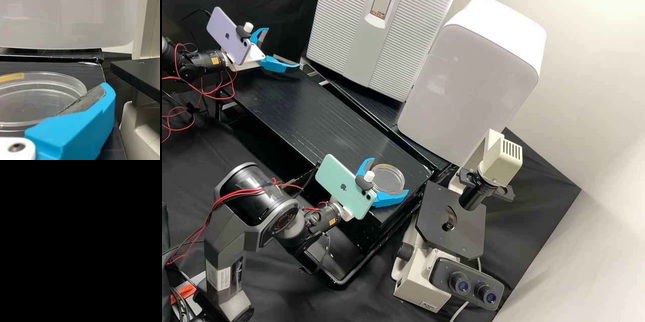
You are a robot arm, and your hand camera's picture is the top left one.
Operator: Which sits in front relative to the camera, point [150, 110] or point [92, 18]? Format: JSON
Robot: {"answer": "point [150, 110]"}
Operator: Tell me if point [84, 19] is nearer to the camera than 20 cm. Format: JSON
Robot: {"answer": false}
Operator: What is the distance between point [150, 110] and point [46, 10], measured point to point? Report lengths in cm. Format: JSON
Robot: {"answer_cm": 23.0}
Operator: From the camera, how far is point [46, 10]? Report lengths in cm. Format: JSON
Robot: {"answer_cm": 36.1}
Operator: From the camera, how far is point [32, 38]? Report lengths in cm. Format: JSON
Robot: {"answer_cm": 37.6}
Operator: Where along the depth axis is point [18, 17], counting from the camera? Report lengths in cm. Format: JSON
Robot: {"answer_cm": 36.1}
